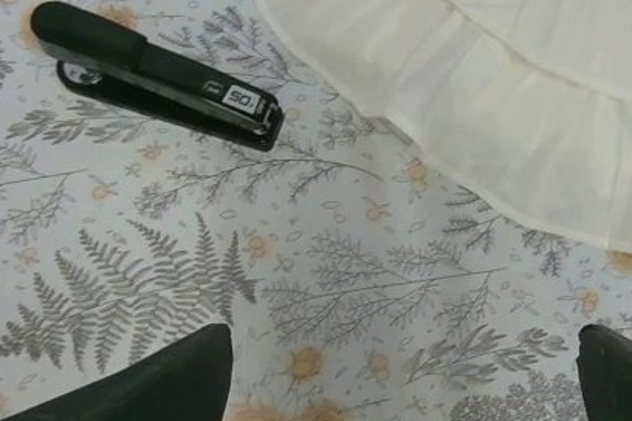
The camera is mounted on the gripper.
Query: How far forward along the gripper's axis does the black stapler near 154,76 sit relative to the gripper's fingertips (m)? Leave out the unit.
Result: 0.235
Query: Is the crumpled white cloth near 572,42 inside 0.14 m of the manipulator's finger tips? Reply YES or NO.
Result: NO.
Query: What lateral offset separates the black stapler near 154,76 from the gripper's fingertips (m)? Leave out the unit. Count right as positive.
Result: -0.151
